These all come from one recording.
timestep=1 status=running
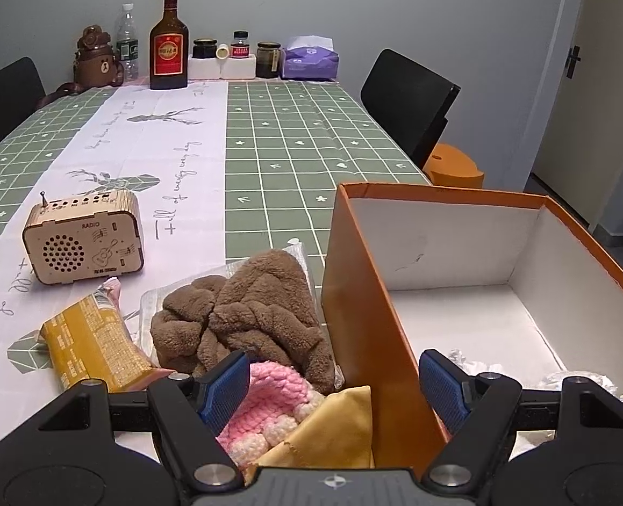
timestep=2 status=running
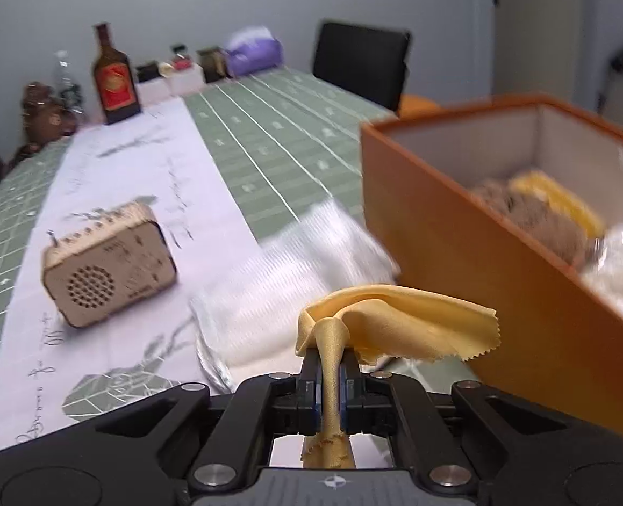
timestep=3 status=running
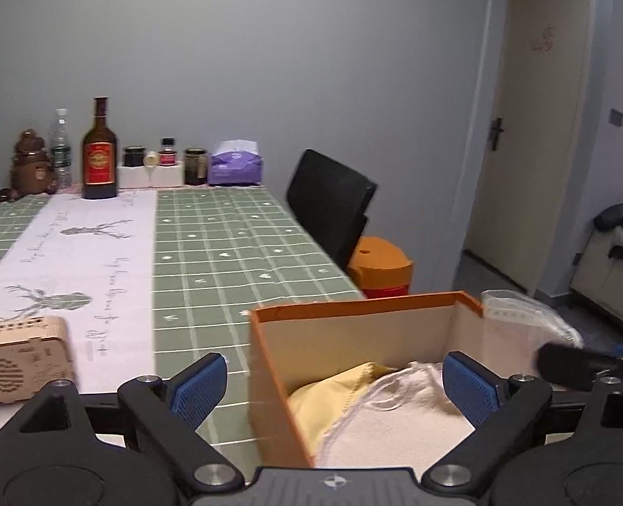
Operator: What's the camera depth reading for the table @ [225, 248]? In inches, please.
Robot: 27.8
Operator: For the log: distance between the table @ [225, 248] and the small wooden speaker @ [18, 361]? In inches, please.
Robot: 17.6
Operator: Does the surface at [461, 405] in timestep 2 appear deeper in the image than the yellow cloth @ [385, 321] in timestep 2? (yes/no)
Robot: no
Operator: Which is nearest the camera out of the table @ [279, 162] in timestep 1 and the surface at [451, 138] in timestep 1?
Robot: table @ [279, 162] in timestep 1
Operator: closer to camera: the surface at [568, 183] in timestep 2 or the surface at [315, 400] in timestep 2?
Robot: surface at [315, 400] in timestep 2
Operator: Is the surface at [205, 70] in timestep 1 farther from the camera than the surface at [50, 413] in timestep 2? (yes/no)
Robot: yes
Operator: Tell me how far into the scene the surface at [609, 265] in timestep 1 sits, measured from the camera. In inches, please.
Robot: 10.3
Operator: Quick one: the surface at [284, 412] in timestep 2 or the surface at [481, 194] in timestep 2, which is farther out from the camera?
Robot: surface at [481, 194] in timestep 2
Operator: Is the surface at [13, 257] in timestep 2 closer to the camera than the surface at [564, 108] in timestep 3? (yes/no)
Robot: yes
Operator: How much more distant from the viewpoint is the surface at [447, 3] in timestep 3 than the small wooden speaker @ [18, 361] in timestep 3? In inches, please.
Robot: 34.8
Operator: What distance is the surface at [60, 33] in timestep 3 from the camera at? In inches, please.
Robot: 32.8
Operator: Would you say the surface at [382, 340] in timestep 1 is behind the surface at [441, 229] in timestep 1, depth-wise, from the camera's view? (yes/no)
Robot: no
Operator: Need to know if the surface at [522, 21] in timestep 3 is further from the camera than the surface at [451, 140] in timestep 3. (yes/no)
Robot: yes
